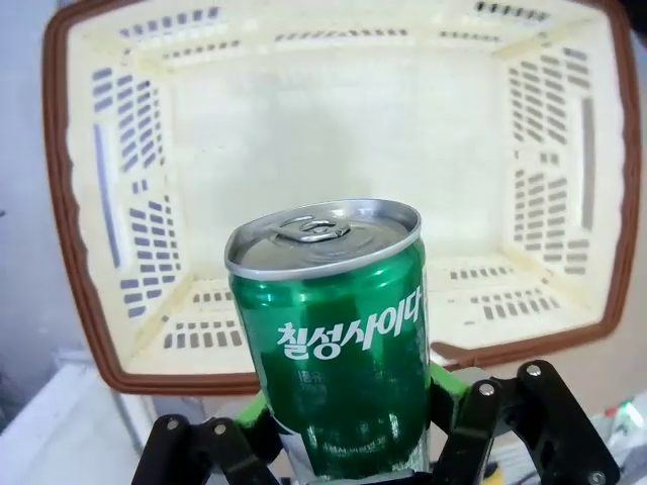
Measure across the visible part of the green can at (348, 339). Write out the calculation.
Physical size ≈ 5.0 cm
Endpoints: (249, 351), (427, 331)
Apparent size = √((427 - 249)² + (351 - 331)²) = 179 px
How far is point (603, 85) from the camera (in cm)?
19.2
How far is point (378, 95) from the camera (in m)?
0.354
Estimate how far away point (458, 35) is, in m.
0.290
